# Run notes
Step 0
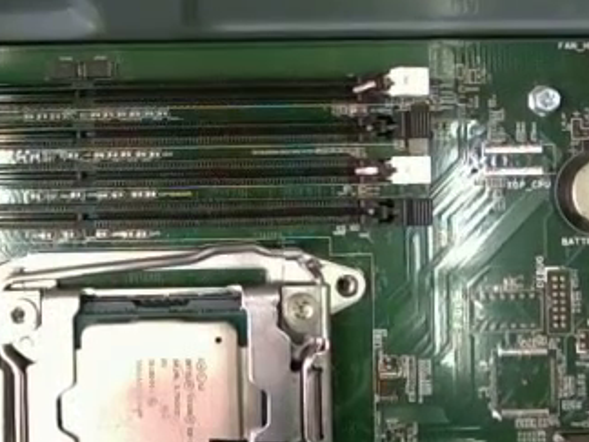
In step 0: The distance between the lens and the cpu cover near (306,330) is 0.182 m.
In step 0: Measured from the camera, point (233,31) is 0.175 m away.
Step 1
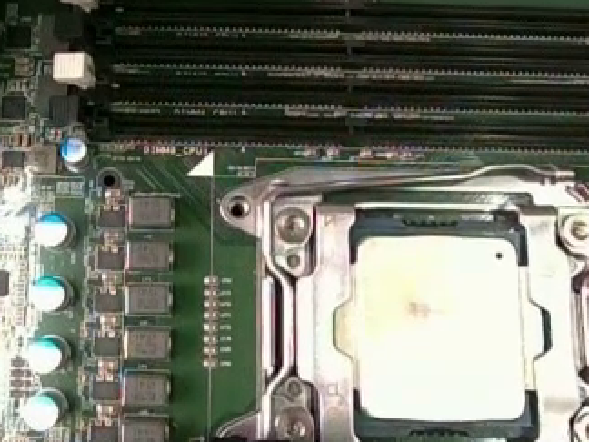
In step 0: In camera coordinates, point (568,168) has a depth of 0.193 m.
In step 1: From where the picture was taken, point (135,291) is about 0.166 m away.
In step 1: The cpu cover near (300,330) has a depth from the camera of 0.172 m.
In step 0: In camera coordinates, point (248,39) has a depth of 0.180 m.
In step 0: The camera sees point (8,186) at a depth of 0.174 m.
